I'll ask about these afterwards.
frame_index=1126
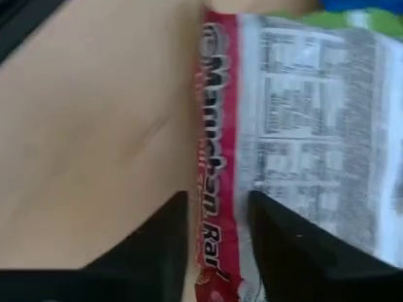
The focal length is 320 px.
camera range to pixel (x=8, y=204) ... 11 cm
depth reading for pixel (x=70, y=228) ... 12 cm
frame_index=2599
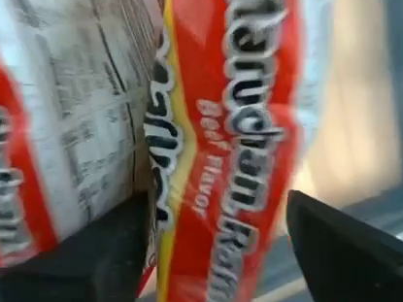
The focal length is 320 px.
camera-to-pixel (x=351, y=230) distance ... 8 cm
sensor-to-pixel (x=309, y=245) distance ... 9 cm
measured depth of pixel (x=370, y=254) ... 7 cm
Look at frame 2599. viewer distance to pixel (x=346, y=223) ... 8 cm
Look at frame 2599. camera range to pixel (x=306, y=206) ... 9 cm
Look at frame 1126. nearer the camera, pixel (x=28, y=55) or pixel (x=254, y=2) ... pixel (x=28, y=55)
